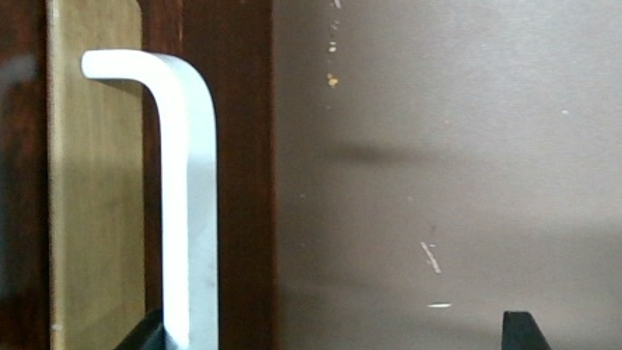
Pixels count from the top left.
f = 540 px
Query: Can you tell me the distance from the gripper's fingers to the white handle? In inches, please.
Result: 3.4 inches.
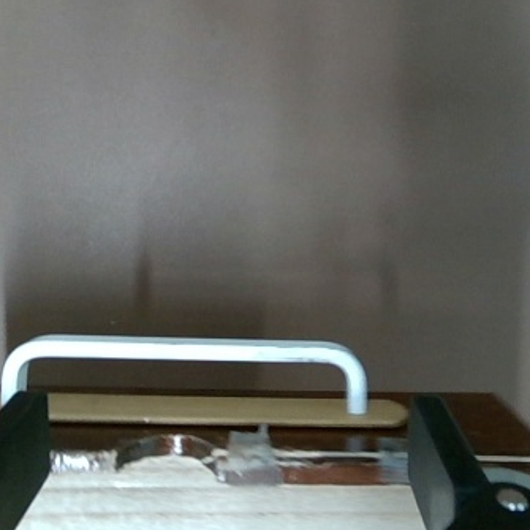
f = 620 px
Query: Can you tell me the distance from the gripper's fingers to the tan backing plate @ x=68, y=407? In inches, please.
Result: 5.5 inches.
